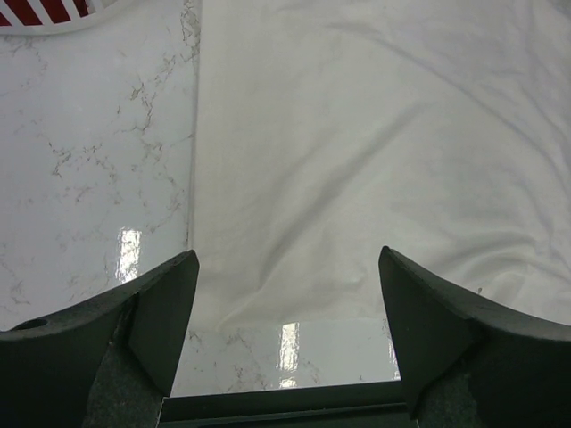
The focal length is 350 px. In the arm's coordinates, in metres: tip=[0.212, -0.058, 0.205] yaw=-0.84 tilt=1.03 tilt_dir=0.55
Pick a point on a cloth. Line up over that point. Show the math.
Cloth: pixel (363, 125)
Spot straight below the gripper: (230, 258)
Offset right in the picture ~ 0.144 m
Offset up in the picture ~ 0.147 m
Picture right, in the arm's axes = (cos(yaw), sin(yaw)) = (cos(-0.84), sin(-0.84)) = (0.667, -0.745)
Picture up, in the arm's axes = (-sin(yaw), cos(yaw)) = (0.745, 0.667)
Move = offset right * picture right + offset up * picture up = 0.144 * (0.667, -0.745) + 0.147 * (0.745, 0.667) = (0.206, -0.009) m
Target = tip + move = (0.212, -0.058) + (0.206, -0.009) = (0.418, -0.067) m
Length of the move = sqrt(0.206**2 + (-0.009)**2) = 0.206 m
Lined up before moving (within 0.02 m)? 0.206 >= 0.02, so no
